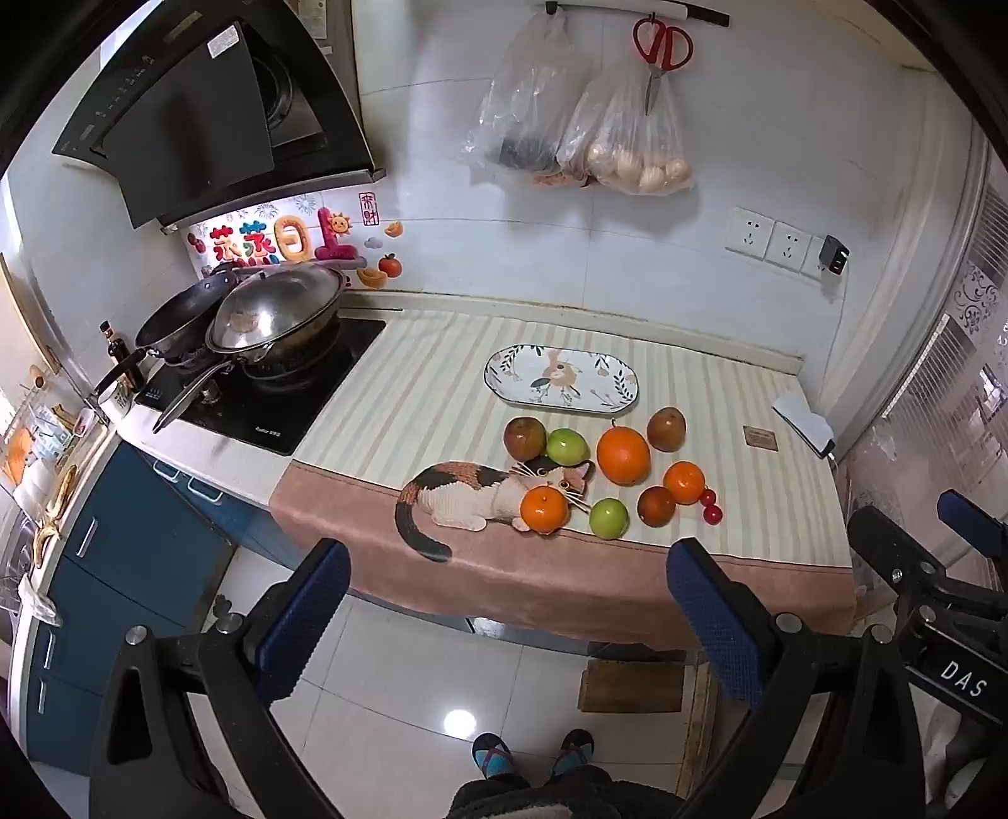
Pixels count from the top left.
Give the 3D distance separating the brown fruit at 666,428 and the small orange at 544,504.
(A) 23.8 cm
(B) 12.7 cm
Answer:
A
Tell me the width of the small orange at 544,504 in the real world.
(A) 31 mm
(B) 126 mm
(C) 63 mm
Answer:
C
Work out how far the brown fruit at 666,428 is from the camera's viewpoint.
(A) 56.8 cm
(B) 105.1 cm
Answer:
A
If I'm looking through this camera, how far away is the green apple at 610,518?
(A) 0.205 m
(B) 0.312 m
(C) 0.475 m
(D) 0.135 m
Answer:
C
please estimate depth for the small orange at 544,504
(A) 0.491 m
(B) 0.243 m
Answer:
A
